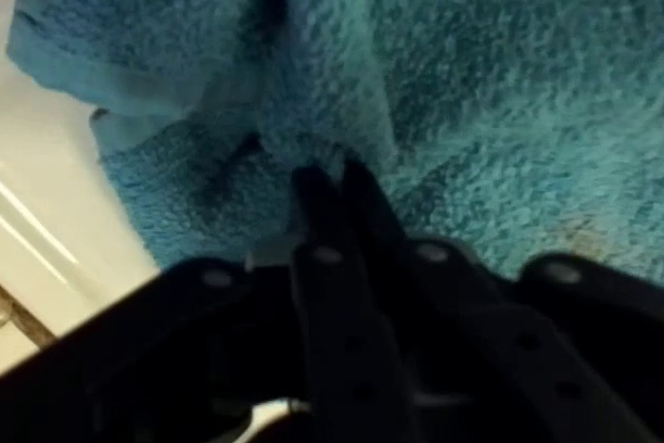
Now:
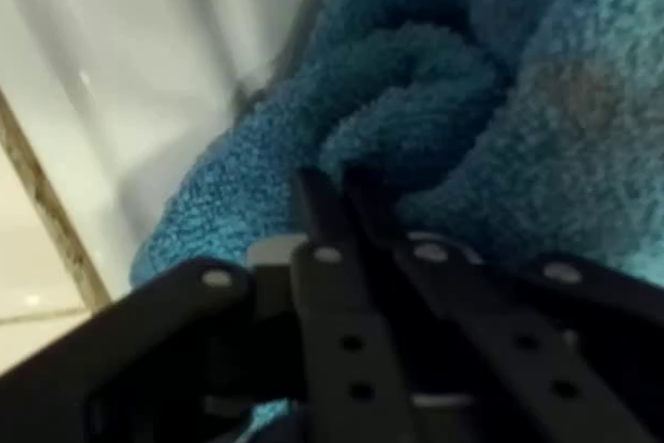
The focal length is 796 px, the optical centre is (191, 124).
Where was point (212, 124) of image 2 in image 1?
hidden
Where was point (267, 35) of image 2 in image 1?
hidden
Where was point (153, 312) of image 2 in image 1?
on the gripper
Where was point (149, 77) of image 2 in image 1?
hidden
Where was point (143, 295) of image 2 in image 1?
on the gripper
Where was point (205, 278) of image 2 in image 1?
on the gripper
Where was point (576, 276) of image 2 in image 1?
on the gripper
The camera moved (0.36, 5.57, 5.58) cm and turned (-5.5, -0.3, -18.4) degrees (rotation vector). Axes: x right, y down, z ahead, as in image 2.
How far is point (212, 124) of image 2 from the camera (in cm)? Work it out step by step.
Same point in image 1: hidden, so can't triangulate
Depth by eye: about 19.5 cm
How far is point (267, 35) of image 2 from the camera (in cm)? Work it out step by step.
Same point in image 1: hidden, so can't triangulate
Depth by eye: about 19.0 cm
